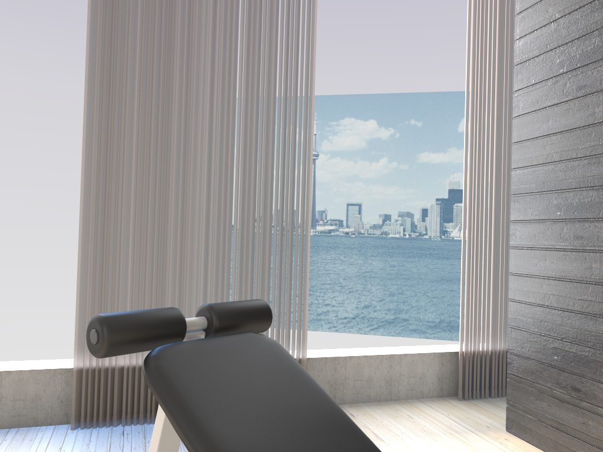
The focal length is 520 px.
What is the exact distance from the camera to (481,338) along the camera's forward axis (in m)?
3.05

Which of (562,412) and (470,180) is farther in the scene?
(470,180)

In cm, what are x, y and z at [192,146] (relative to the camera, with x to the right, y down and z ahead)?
(-53, -39, 253)

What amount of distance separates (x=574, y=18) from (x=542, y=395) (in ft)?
5.34

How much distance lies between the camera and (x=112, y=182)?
243cm

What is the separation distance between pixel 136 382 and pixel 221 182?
103 centimetres

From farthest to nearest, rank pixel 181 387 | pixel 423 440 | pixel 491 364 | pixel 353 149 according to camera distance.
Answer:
pixel 353 149 > pixel 491 364 > pixel 423 440 > pixel 181 387

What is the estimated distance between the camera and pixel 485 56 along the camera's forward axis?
3049 millimetres

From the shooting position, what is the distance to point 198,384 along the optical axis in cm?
94

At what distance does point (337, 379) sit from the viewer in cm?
283

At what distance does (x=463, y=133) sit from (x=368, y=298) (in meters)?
11.3

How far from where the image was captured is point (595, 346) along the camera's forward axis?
80.6 inches

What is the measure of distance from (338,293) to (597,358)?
30.3m

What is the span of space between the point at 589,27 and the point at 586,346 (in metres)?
1.29

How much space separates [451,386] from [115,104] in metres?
2.38

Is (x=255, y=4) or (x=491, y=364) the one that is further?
(x=491, y=364)

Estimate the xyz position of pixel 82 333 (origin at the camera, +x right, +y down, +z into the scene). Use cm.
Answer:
(-101, 50, 240)

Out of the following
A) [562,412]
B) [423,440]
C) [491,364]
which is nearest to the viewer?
[562,412]

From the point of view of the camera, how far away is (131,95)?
8.09 feet

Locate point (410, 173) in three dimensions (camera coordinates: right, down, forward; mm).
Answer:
(6519, -3127, 31333)

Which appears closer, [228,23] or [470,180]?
[228,23]

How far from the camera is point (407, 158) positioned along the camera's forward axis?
3138 cm

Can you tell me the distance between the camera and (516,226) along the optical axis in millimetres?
2495
